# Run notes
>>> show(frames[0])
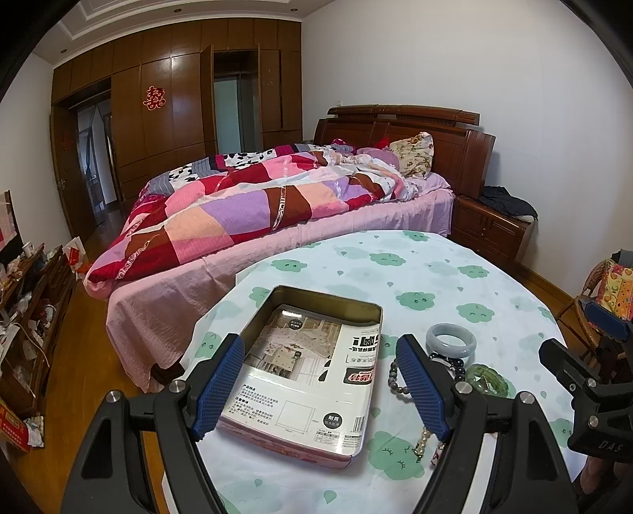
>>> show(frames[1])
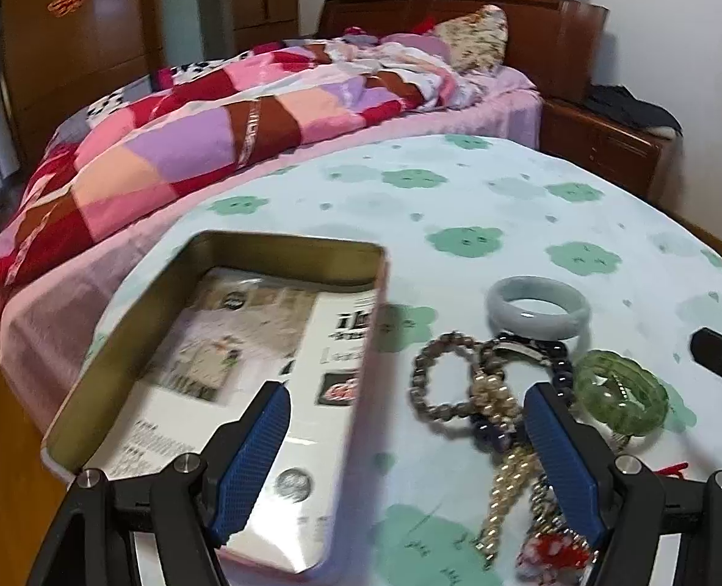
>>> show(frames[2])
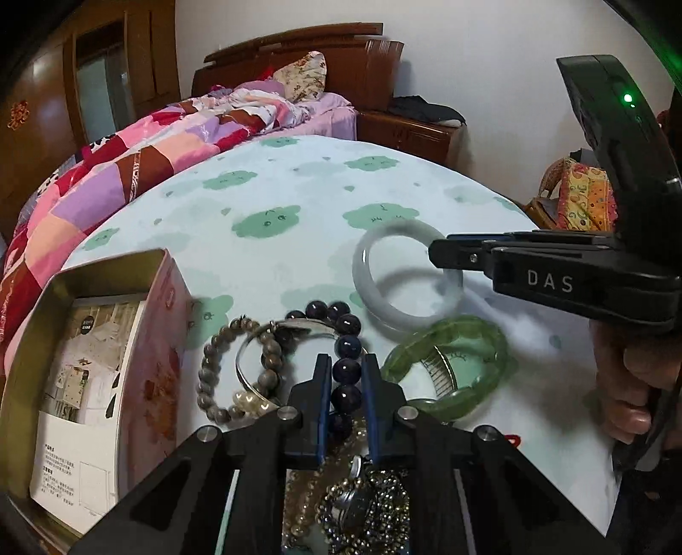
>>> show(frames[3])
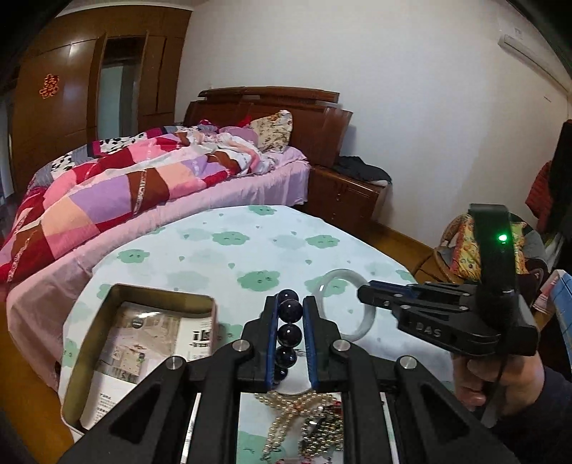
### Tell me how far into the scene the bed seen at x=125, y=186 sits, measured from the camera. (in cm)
The range from the camera to the bed seen at x=125, y=186 is 64.7 cm.

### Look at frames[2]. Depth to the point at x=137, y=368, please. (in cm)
Looking through the camera, the point at x=137, y=368 is about 8.9 cm away.

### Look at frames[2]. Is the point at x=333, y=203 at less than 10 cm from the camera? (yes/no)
No

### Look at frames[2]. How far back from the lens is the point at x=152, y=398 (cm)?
Measured from the camera, the point at x=152, y=398 is 9.5 cm away.

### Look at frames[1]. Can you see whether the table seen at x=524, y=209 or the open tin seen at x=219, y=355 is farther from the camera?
Measured from the camera, the farther of the table seen at x=524, y=209 and the open tin seen at x=219, y=355 is the table.

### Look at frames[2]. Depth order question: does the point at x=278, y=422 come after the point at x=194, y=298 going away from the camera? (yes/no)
No

